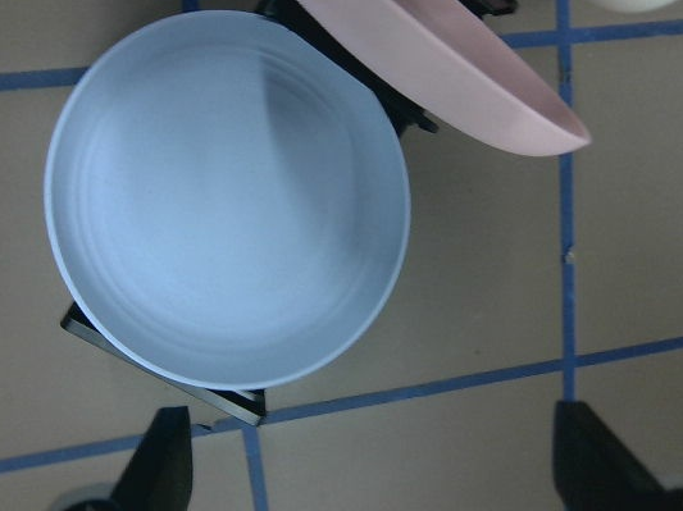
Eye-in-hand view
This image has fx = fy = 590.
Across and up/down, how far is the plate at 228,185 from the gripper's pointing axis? left by 68mm and up by 49mm
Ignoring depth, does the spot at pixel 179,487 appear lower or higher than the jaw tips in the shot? lower
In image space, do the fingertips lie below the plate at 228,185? yes
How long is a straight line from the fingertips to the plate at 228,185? 218mm
